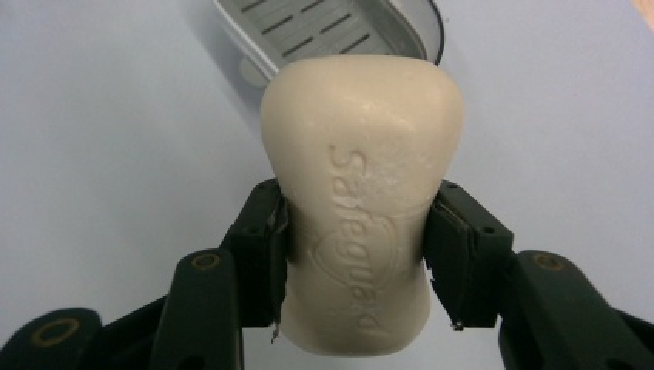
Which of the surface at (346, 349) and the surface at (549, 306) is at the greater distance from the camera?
The surface at (346, 349).
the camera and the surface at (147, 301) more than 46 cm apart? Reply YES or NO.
NO.
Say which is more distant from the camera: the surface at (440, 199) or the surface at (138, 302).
The surface at (138, 302).
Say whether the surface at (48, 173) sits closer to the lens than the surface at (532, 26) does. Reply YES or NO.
YES.
